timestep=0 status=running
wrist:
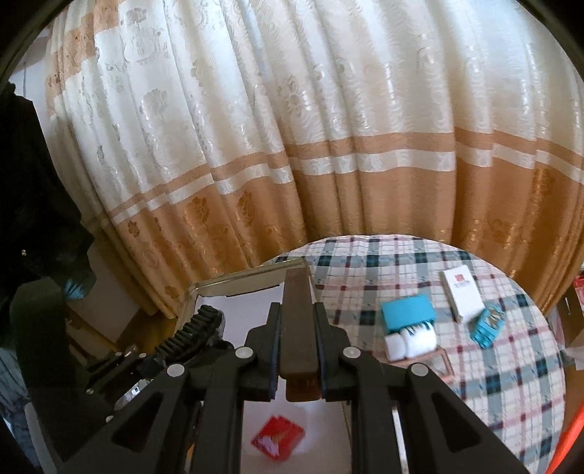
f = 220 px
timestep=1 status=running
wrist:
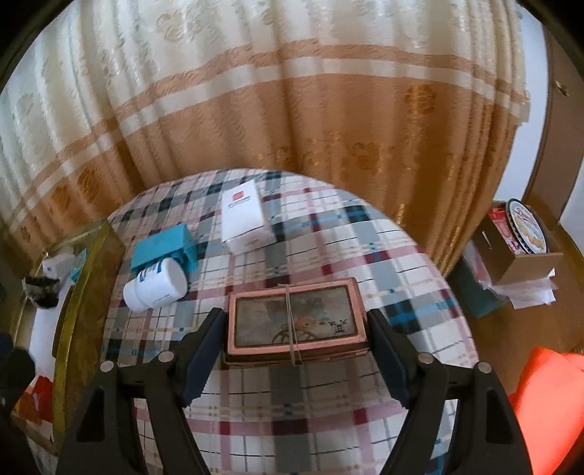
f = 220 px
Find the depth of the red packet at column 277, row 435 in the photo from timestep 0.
Approximately 15.1 cm.
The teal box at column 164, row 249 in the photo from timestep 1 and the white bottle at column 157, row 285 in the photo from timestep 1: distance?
Around 4.0 cm, point to point.
